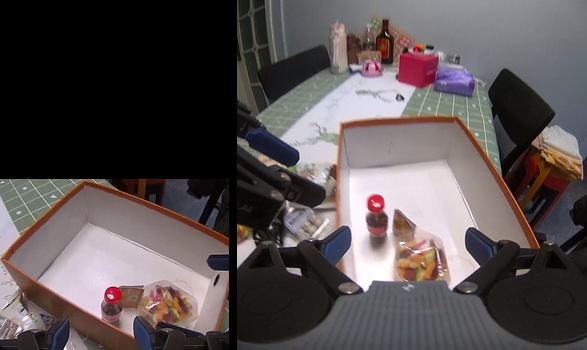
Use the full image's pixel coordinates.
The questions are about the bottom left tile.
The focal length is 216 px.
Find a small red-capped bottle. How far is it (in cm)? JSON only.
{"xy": [112, 305], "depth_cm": 27.6}
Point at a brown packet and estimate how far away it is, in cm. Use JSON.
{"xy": [131, 296], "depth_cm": 32.1}
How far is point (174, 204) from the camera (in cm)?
161.8
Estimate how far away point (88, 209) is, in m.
0.43
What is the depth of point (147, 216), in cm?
36.1
